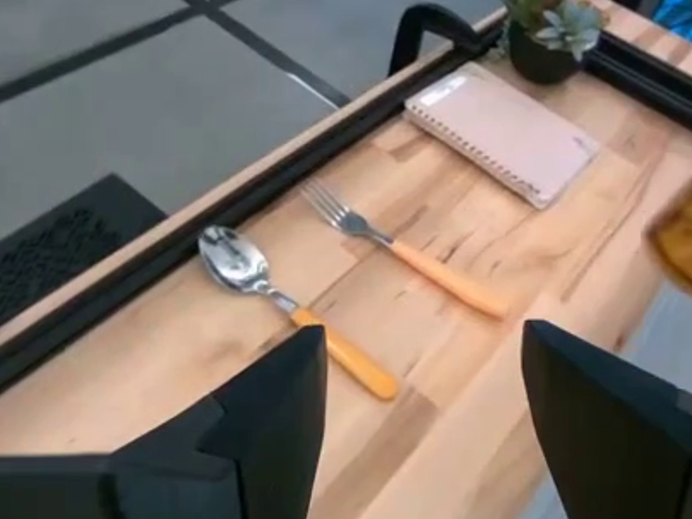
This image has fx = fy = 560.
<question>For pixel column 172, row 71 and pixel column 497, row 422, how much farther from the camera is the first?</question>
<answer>162.8cm</answer>
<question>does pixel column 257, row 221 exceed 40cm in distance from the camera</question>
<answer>yes</answer>
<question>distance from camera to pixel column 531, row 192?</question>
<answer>53.0cm</answer>
